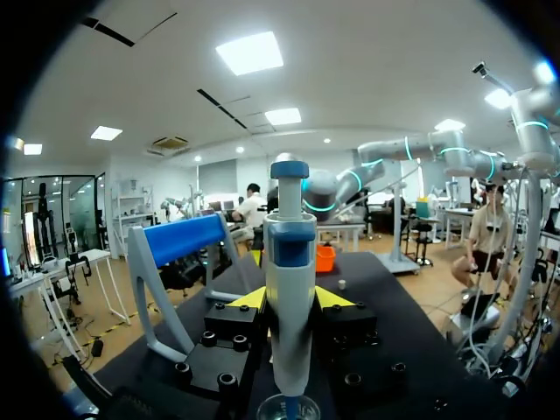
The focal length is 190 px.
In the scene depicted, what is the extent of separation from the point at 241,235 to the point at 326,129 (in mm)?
2866

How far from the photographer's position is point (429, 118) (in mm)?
2579

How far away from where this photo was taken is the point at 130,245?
0.207 m

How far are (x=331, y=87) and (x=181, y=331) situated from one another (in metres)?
2.947

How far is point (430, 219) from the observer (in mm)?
2089

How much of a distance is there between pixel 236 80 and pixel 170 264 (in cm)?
222.9

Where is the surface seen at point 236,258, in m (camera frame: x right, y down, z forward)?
(-0.143, 0.111, 0.495)

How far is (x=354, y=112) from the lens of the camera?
2940 mm

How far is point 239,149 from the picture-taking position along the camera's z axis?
4663mm

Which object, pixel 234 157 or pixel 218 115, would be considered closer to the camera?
pixel 218 115

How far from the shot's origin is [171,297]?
1.736m

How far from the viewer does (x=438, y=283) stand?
1628mm

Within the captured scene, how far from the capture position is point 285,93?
7.595 ft

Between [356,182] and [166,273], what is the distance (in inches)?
56.76

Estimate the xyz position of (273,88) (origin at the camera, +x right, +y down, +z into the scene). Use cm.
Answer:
(-21.0, -184.3, 216.7)

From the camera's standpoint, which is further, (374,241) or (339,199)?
(374,241)

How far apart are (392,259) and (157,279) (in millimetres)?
2841

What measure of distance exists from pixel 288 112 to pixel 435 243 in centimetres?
412.2

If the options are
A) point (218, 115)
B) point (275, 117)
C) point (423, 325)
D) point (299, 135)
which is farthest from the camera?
point (299, 135)

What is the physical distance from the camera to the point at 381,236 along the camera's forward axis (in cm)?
445.4

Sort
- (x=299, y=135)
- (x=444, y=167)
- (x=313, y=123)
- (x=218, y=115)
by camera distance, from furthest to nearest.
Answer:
(x=444, y=167)
(x=299, y=135)
(x=313, y=123)
(x=218, y=115)

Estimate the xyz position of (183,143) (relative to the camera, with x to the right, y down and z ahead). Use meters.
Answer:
(-2.531, -1.802, 3.709)
